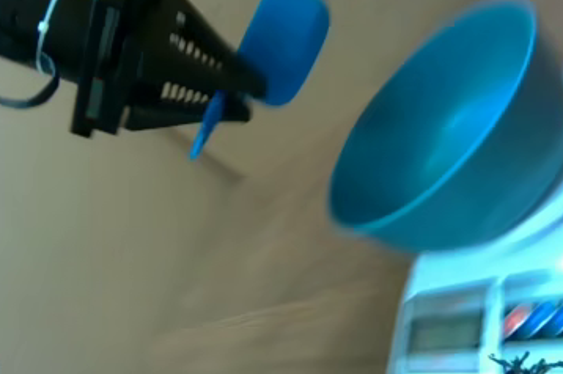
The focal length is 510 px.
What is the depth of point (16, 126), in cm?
95.1
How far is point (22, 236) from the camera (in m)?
0.904
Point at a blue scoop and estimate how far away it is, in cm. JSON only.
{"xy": [290, 25], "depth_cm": 32.1}
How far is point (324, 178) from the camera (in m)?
0.678
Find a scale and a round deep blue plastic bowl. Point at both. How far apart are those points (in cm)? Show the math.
Scale: at (548, 294), depth ≈ 25.7 cm
Round deep blue plastic bowl: at (475, 172), depth ≈ 24.8 cm
Difference in the image plane ≈ 7.4 cm
Depth difference = 25.7 - 24.8 = 0.9 cm
Total distance = sqrt(difference in the image plane^2 + depth difference^2) = sqrt(7.4^2 + 0.9^2) = 7.5 cm
